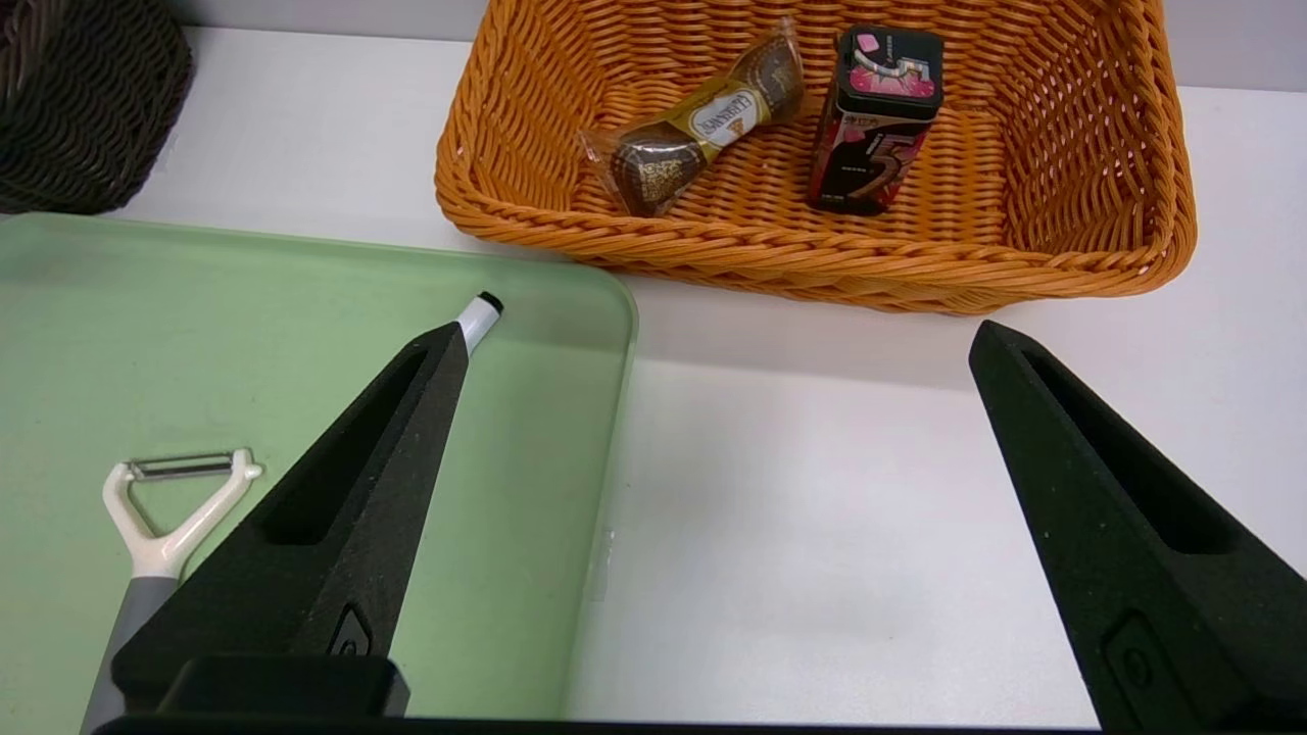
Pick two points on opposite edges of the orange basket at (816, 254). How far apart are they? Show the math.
Actual span ~ 29.8 cm
Edge pixels: (436, 158), (1189, 158)
Apparent span = 1189 - 436 = 753 px
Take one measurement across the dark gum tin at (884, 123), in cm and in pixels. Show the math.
Actual span ~ 4.5 cm
Edge pixels: (823, 110), (926, 132)
Apparent span = sqrt((926 - 823)**2 + (132 - 110)**2) = 105 px
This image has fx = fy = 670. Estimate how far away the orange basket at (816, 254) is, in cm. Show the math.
Depth = focal length * actual span / apparent span = 670 * 29.8 / 753 = 26.5 cm
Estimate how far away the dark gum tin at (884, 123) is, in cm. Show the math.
Depth = focal length * actual span / apparent span = 670 * 4.5 / 105 = 28.7 cm
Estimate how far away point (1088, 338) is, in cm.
33.4
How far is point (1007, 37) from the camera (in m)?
0.34
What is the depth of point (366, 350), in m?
0.34
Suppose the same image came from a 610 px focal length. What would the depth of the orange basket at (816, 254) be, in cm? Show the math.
Depth = focal length * actual span / apparent span = 610 * 29.8 / 753 = 24.1 cm
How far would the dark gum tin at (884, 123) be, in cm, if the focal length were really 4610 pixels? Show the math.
Depth = focal length * actual span / apparent span = 4610 * 4.5 / 105 = 197.6 cm
